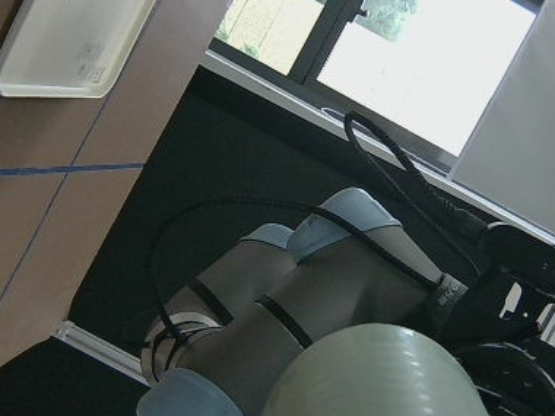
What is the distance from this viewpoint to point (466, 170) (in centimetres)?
259.0

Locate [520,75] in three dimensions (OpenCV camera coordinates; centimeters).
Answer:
(93.6, -51.3, 253.3)

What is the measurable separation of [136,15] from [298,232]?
54.4 centimetres

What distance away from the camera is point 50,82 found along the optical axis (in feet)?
2.705

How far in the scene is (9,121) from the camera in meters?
0.790

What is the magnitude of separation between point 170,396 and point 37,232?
704 millimetres

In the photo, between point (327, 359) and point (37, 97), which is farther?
point (37, 97)

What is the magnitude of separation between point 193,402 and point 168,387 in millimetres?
22

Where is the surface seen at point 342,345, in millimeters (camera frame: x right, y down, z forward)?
(16, 35, 172)

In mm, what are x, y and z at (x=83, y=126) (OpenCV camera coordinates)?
(-277, -118, 1004)

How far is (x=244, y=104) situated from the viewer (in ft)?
7.279

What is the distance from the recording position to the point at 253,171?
2.118m

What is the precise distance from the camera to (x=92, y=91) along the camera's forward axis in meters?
0.955

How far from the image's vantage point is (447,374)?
16.3 cm

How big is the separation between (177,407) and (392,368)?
0.292m

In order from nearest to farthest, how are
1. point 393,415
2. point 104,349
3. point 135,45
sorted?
point 393,415 < point 135,45 < point 104,349

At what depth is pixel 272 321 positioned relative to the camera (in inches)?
18.37

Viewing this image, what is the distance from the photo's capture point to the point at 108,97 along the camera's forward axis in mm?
1037

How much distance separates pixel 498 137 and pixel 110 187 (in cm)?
173.6

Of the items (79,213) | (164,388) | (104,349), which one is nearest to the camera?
(164,388)

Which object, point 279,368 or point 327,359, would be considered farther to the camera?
point 279,368

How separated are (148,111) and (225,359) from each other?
89.2 centimetres

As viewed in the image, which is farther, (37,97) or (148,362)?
(37,97)
